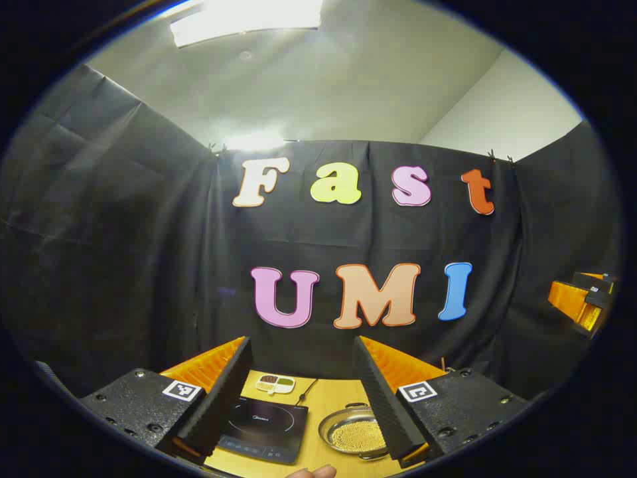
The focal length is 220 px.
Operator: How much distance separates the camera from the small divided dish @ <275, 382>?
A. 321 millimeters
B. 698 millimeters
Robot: B
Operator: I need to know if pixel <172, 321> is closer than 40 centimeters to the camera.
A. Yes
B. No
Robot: B
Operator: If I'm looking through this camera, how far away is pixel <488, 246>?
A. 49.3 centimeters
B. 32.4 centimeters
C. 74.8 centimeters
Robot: C
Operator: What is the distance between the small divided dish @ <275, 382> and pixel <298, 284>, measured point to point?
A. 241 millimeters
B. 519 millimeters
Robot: B
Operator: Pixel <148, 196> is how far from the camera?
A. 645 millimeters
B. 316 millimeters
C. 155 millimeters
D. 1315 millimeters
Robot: A
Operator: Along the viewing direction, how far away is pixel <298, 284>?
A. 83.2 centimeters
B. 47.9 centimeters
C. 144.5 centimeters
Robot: A
